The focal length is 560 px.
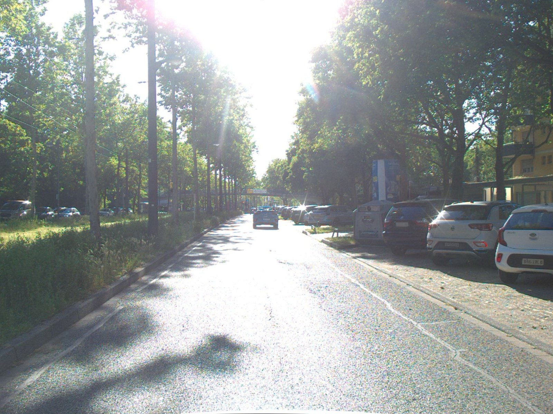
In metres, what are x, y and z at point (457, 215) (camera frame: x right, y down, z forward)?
(4.41, 0.20, 13.74)

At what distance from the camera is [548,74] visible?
30336mm

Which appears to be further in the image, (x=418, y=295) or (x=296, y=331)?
(x=418, y=295)

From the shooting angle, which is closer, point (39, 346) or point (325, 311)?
point (39, 346)

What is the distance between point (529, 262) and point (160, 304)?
6694 mm

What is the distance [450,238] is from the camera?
13.5 m

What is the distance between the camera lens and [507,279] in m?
11.0

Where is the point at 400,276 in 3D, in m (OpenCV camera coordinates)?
(2.78, 1.49, 12.64)

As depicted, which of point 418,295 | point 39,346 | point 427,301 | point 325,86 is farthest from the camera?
point 325,86

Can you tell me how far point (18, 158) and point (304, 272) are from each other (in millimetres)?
46969

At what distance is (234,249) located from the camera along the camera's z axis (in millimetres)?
19882

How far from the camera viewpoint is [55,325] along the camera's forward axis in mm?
6418

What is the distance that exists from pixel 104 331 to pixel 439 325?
439cm

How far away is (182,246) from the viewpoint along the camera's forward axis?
63.7 ft

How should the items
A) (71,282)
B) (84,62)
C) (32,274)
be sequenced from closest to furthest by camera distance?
(32,274) → (71,282) → (84,62)

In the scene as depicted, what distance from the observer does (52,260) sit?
28.0 feet

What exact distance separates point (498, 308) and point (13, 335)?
697 centimetres

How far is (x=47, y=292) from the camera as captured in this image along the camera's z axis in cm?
711

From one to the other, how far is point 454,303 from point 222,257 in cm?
898

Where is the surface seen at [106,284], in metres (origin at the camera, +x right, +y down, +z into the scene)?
(-2.88, 1.25, 9.40)

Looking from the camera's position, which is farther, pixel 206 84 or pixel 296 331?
pixel 206 84

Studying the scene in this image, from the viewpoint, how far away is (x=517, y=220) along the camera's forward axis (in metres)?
10.8

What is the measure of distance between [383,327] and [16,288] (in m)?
4.65
